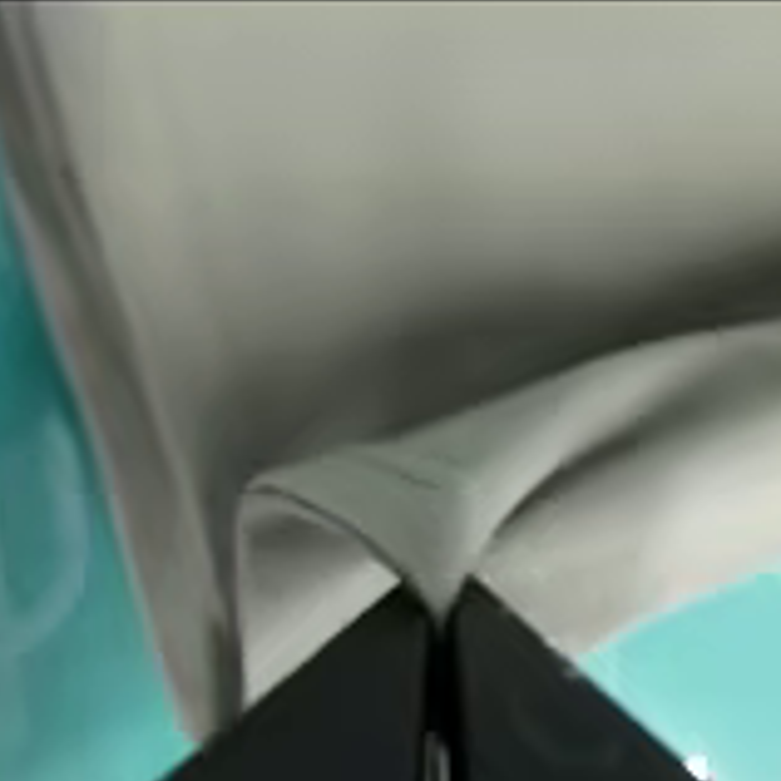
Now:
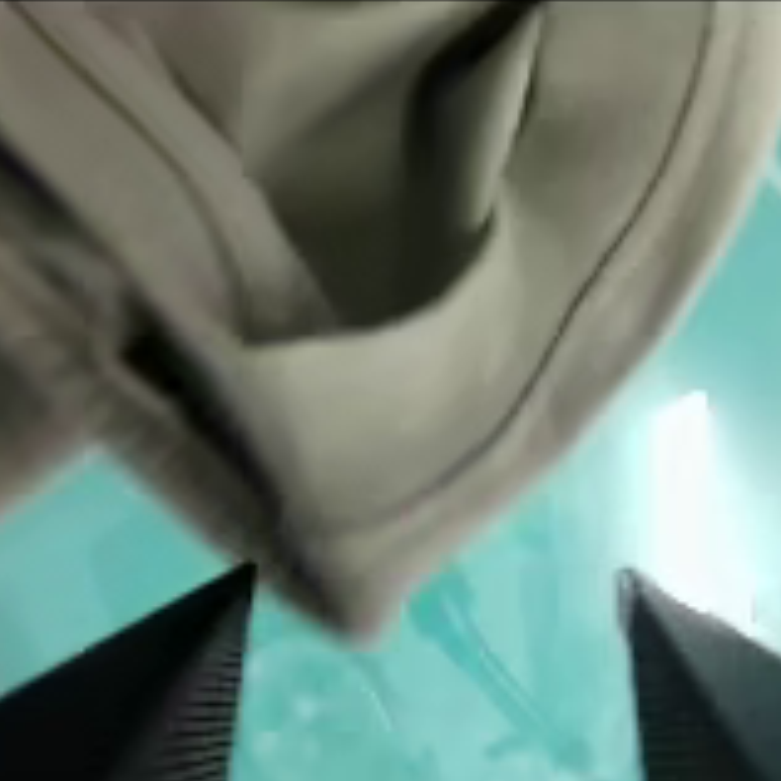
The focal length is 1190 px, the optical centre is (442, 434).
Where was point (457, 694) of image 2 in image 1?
out of view
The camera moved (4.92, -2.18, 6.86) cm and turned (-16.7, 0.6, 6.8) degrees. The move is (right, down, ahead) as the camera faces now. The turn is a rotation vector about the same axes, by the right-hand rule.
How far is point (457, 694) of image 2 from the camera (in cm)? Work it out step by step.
In image 1: out of view, so can't triangulate
Depth: about 32.4 cm
